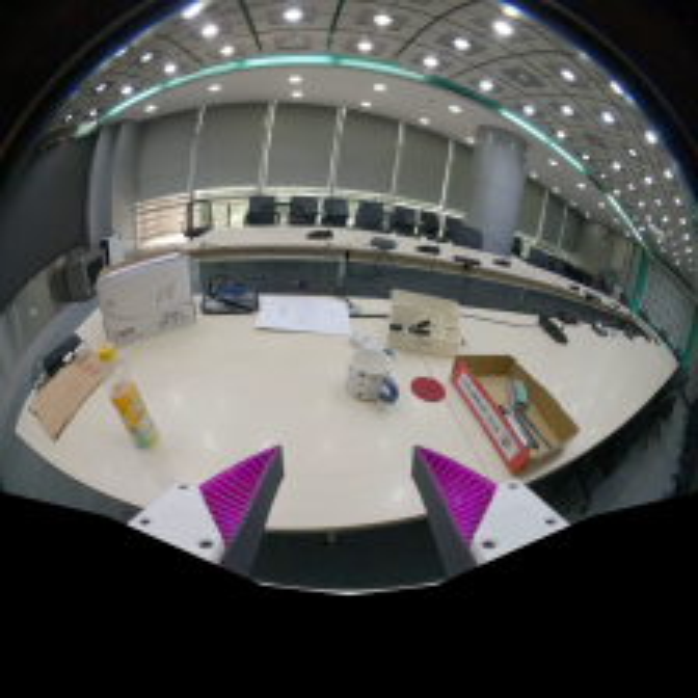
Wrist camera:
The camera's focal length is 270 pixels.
Q: Between the surface at (391, 406) and the surface at (325, 197), how much farther out is the latter in feet?
A: 13.5 ft
Q: Depth of the surface at (250, 154) from the viewer in feet?
A: 12.5 ft
Q: How far is the surface at (260, 169) from me, looking through this camera in feet?
A: 13.3 ft
Q: From where the camera stands, is the surface at (391, 353) or the surface at (359, 384) closer?
A: the surface at (359, 384)
Q: depth of the surface at (391, 148)
Use feet.
A: 14.8 ft
Q: Could you work out the distance between the surface at (359, 384) and the surface at (391, 353) in feet?
A: 0.6 ft
Q: How far off is the surface at (250, 154) from the surface at (325, 197) in feet?
A: 5.8 ft
